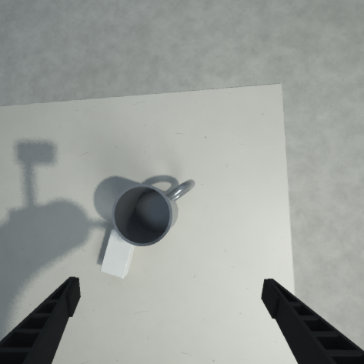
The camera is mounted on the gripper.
**Say how far the mug at column 147, row 212 is from the box at column 117, row 255. Report lengths in centimeters. Tell me briefly.**
About 7.5 centimetres apart.

**Verify: the box at column 117, row 255 has smaller depth from the camera than the spot at column 180, row 49.**
Yes

**does the mug at column 147, row 212 exceed 50 centimetres in distance from the camera**
No

**Please report the distance between the lens and the spot at column 220, row 350. Report lengths in centimeters. Tell me briefly.**
35.1 centimetres or so.

